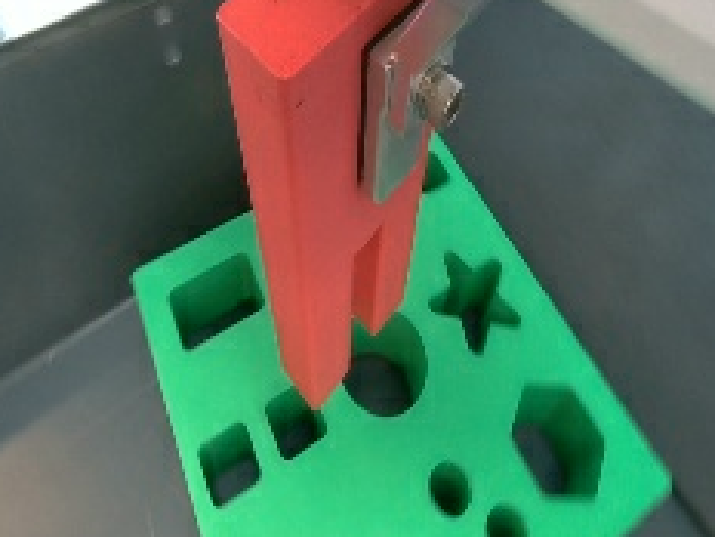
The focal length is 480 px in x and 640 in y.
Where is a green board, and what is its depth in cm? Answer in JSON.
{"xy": [497, 467], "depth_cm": 25.7}
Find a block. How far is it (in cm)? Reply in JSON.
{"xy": [297, 41], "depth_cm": 11.1}
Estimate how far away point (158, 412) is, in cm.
31.2
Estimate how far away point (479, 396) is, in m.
0.28
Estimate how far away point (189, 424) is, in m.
0.26
